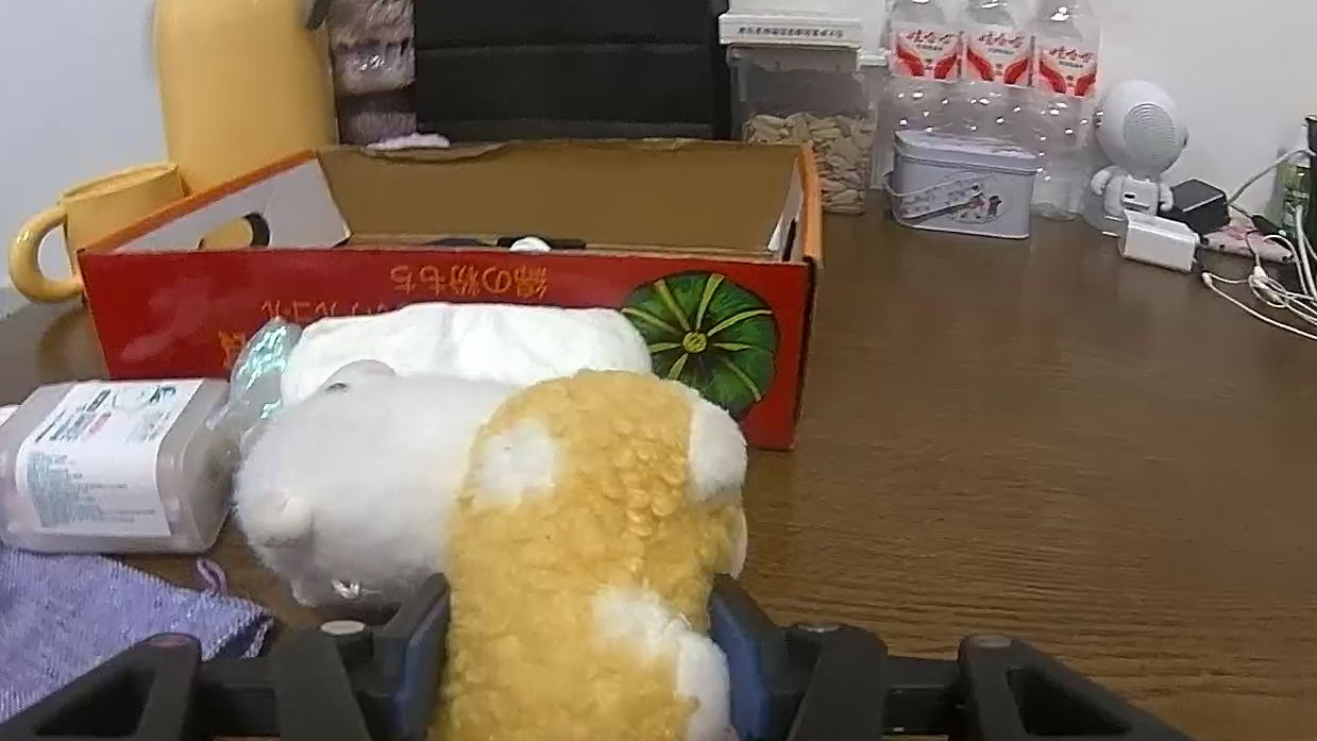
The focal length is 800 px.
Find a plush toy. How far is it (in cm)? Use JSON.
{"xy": [595, 524], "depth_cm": 12.2}
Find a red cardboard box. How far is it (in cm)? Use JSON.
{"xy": [175, 308], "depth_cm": 31.0}
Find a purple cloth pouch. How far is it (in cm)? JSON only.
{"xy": [11, 625], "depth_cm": 19.2}
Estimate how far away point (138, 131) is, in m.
0.867
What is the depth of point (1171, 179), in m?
0.544
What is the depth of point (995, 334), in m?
0.363
